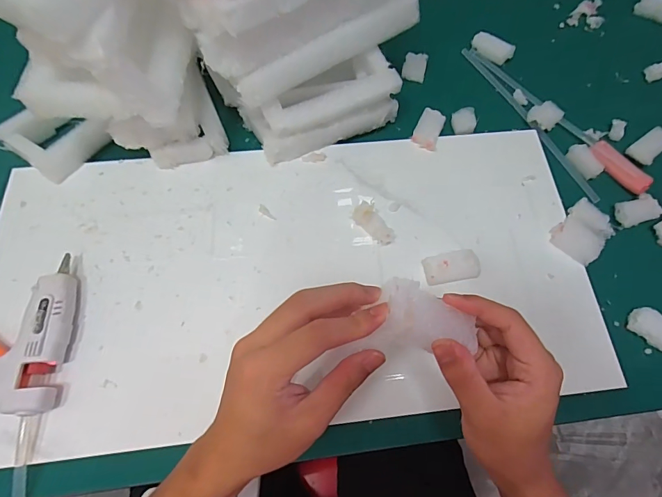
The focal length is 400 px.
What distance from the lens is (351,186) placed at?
444 millimetres

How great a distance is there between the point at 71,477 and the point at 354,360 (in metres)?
0.289

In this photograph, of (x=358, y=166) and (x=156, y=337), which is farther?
(x=358, y=166)

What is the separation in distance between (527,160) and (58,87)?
0.472m

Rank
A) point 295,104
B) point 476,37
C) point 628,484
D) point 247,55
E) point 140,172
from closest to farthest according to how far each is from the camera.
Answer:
point 247,55 → point 295,104 → point 140,172 → point 476,37 → point 628,484

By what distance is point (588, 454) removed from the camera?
37.01 inches

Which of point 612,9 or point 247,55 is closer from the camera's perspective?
point 247,55

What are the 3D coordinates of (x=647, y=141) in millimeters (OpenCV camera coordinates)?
(369, -125, 426)

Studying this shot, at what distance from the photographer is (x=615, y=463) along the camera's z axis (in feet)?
3.032

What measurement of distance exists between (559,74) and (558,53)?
1.56 inches

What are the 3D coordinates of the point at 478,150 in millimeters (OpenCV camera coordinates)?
(172, -115, 447)

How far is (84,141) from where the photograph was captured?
46.8 centimetres

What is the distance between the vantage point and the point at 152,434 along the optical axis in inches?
14.35

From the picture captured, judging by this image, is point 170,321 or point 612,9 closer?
point 170,321

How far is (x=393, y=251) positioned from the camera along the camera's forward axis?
404mm

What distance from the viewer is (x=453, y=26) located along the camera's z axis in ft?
1.719

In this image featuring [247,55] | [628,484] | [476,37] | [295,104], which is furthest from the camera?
[628,484]

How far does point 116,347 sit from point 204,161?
0.209 m

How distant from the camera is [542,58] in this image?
50.7 cm

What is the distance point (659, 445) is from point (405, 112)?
1084 mm

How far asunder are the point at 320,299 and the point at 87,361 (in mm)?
264

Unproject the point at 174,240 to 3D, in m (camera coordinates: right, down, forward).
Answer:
(-0.158, -0.008, 0.429)

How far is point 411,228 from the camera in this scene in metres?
0.414
